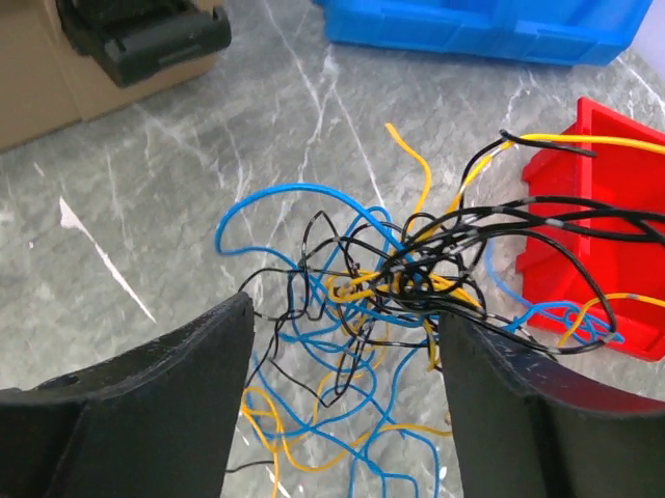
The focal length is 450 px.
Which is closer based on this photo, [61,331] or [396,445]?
[61,331]

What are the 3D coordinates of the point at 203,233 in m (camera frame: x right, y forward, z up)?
(-0.087, 0.313, 0.010)

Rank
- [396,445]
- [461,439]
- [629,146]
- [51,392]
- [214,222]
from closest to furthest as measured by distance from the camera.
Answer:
[51,392] → [461,439] → [396,445] → [214,222] → [629,146]

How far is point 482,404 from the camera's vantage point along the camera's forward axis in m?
0.092

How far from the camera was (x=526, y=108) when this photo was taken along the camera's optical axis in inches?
16.98

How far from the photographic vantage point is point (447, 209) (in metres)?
0.368

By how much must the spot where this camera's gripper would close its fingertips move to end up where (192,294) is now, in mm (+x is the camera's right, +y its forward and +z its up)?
(-95, 149, -11)

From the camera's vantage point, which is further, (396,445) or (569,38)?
(569,38)

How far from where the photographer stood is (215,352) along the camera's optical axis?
112 mm

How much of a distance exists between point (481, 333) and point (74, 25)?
0.205 metres

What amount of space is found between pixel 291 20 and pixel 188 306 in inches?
10.31

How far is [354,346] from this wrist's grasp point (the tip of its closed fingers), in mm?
170

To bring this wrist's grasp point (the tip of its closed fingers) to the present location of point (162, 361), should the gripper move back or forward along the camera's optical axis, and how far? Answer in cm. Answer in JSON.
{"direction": "back", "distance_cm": 5.9}

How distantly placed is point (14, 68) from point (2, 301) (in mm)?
130

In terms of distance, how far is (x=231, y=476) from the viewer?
0.269 metres

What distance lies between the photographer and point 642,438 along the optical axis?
42mm

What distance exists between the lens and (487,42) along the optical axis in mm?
392

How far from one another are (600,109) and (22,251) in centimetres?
41.9

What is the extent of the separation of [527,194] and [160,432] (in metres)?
0.385

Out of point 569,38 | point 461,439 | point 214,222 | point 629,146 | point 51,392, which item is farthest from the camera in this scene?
point 569,38

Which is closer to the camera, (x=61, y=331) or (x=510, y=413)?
(x=510, y=413)

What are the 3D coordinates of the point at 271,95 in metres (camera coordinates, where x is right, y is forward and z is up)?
(-0.048, 0.363, 0.122)

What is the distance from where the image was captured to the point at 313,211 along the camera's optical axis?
0.338 meters

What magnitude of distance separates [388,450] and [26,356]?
0.225 metres

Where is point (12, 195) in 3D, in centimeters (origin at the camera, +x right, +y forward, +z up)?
(-19.8, 29.2, 3.3)

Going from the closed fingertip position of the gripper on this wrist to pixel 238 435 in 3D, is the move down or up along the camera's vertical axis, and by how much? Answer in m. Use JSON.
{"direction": "down", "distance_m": 0.096}

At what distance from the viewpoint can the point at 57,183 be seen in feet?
0.986
